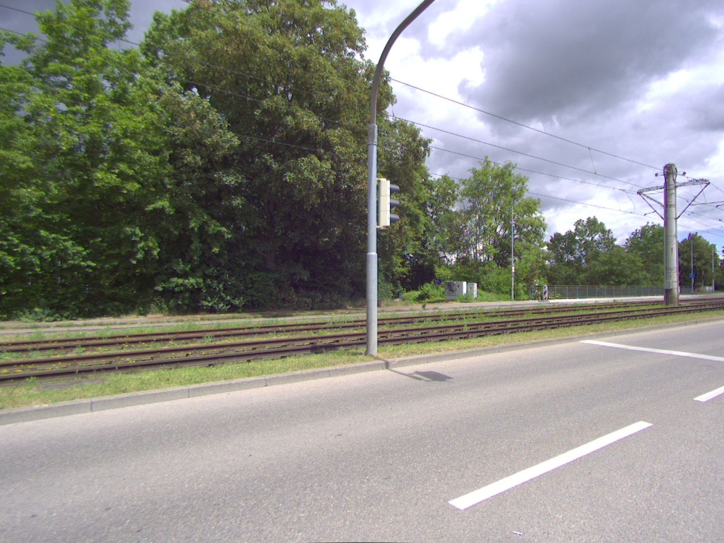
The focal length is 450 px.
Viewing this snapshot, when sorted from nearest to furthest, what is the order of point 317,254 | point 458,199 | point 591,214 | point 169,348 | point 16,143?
point 169,348 < point 16,143 < point 317,254 < point 458,199 < point 591,214

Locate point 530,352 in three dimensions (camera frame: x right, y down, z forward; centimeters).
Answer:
(318, 148, 842)

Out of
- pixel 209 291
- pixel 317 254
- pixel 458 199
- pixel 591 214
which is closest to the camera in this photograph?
pixel 209 291

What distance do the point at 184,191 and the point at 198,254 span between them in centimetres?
278

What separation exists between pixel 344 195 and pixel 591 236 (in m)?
58.0

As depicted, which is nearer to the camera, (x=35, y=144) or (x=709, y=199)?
(x=35, y=144)

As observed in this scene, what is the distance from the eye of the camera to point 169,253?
20.3 meters

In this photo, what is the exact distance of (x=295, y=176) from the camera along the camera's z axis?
18.1 metres

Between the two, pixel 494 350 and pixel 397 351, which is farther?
pixel 494 350

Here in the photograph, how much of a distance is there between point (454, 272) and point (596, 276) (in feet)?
95.1

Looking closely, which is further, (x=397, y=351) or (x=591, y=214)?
(x=591, y=214)

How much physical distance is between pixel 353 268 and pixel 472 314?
40.1 ft

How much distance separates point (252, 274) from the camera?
844 inches

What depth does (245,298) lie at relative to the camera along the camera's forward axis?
21727mm

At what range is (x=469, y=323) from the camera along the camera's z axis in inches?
575

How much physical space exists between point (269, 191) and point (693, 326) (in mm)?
17074

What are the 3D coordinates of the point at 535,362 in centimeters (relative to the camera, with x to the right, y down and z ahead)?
(293, 147, 748)

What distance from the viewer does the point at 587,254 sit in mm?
65012

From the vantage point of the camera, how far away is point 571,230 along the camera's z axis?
222 feet

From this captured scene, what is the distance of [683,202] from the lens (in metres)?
27.4

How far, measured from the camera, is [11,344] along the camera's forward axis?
30.5 feet

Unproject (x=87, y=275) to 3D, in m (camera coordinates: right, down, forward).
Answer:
(-11.42, 0.17, 18.51)

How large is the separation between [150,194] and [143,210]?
2421mm
